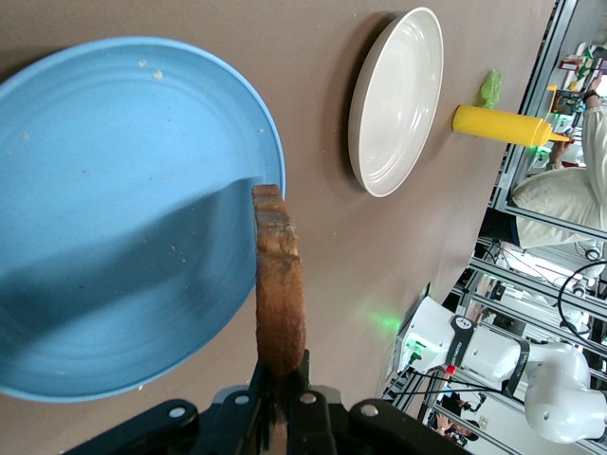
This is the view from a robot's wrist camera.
3D distance between the spot at pixel (119, 146) and the spot at pixel (172, 378) - 7.6 in
camera-to-spot at pixel (119, 146) distance - 7.2 in
nearest to cam (the spot at pixel (80, 164)|the spot at pixel (8, 145)) - The spot at pixel (8, 145)
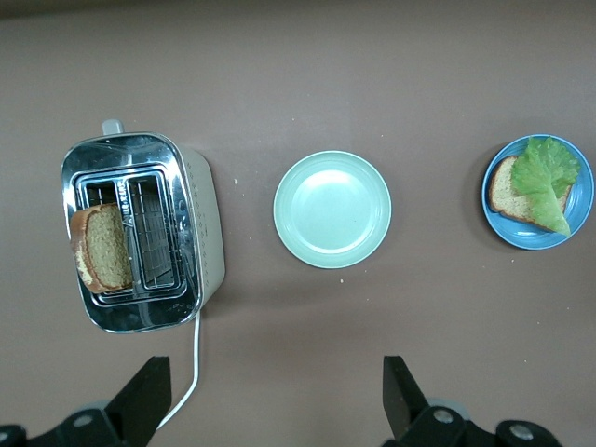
3D distance between the spot at pixel (504, 325) and the spot at pixel (397, 234) - 10.4 in
camera-to-spot at pixel (502, 48) distance - 24.2 in
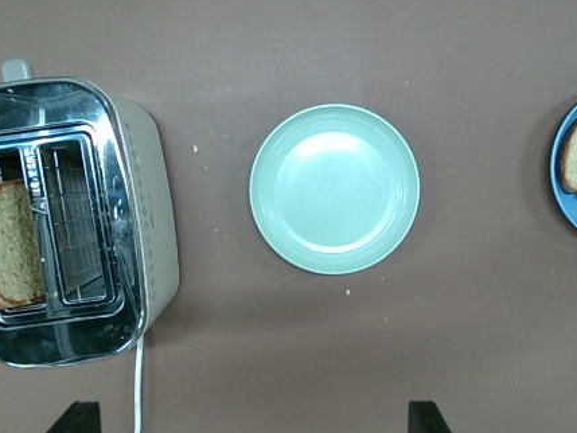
3D distance between the spot at pixel (254, 308) and the spot at pixel (490, 98) - 15.0 in
camera-to-spot at pixel (449, 46) distance - 24.4 in
